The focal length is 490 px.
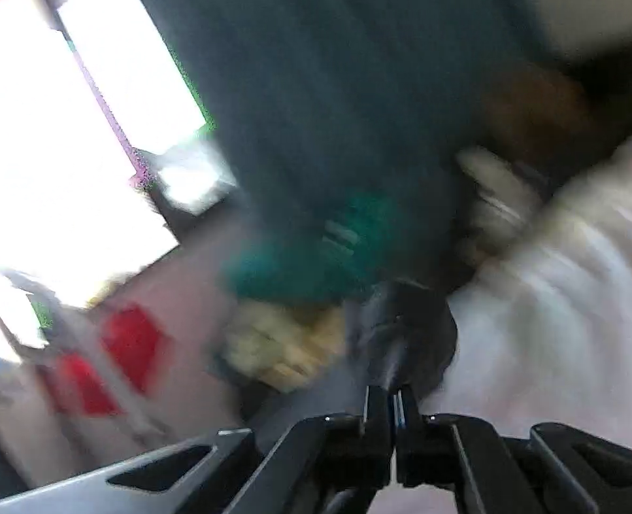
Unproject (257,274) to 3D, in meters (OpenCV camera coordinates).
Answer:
(-0.162, 0.047, 1.352)

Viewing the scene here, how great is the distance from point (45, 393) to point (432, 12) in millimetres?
1633

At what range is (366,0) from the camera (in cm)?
140.2

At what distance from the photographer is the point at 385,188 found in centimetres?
147.3

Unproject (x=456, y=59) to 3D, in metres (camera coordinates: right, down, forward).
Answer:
(0.439, -0.653, 1.452)

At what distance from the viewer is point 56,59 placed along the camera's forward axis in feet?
5.16

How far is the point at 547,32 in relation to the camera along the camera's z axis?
4.887ft

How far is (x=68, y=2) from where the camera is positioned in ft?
5.06

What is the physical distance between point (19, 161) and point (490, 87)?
1.74m

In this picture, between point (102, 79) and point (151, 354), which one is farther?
point (102, 79)

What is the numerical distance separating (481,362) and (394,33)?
1297mm

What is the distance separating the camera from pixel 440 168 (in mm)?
1471

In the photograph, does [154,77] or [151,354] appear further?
[154,77]

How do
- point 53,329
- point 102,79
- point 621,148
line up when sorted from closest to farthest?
point 621,148 < point 53,329 < point 102,79

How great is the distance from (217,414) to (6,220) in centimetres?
112.8

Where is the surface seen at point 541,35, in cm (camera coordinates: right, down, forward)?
(77.8, -81.4, 148.7)

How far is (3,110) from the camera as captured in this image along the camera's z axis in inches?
62.01

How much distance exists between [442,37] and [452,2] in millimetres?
147

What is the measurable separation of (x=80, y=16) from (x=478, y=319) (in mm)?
1830

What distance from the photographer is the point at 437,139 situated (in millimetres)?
1470

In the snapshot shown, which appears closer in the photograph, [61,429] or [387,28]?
[61,429]

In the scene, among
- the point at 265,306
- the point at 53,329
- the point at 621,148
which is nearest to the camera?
the point at 621,148

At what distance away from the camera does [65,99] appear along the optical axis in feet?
5.26
